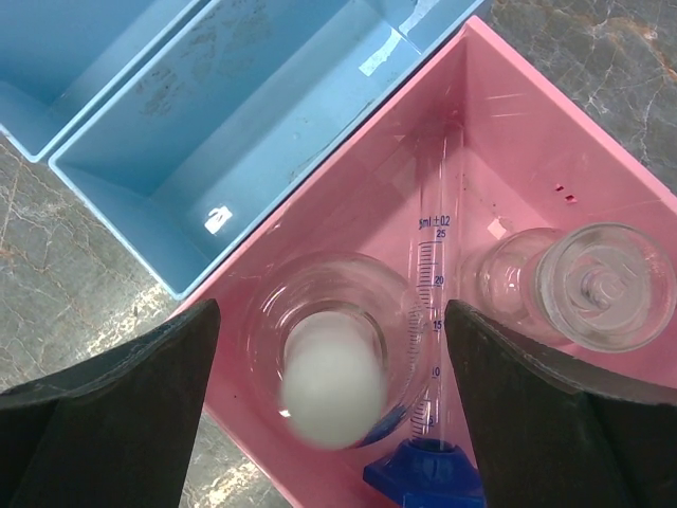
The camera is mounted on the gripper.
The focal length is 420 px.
Q: Do you need to move left to be aligned with the light blue bin at pixel (213, 134)? Answer in JSON.
A: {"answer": true}
Q: how far till the fingertips are even with the light blue bin at pixel (213, 134)
Use cm. A rough figure will do. Answer in JSON.
A: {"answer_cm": 11}
